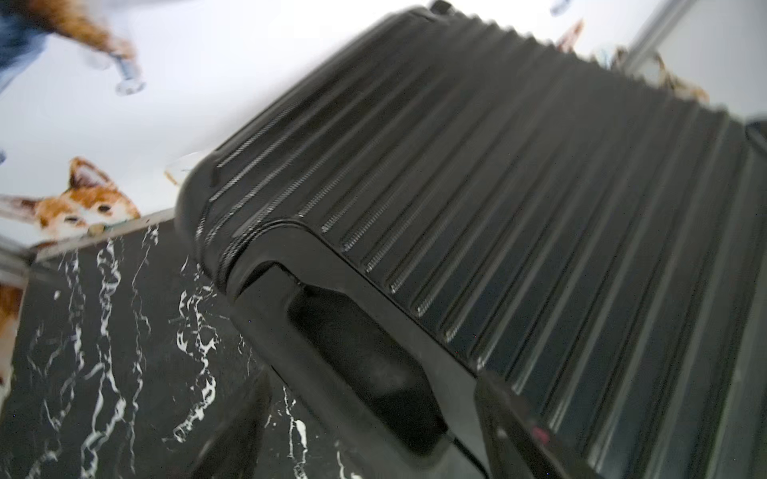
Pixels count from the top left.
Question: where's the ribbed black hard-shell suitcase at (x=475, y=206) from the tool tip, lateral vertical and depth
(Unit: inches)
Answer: 2.4 inches to the right, then 1.1 inches up, then 3.7 inches forward

